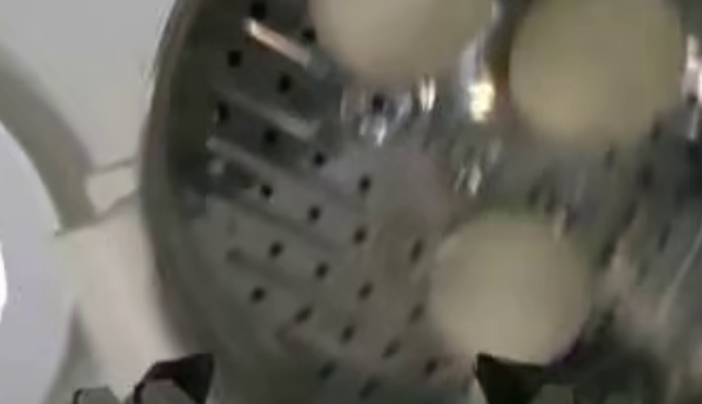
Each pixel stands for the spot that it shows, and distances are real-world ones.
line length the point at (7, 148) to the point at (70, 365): 15.0 cm.
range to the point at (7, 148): 40.3 cm.
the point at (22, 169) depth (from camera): 40.9 cm.
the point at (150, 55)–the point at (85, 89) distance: 4.5 cm.
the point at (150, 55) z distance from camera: 42.5 cm.
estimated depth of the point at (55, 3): 40.4 cm.
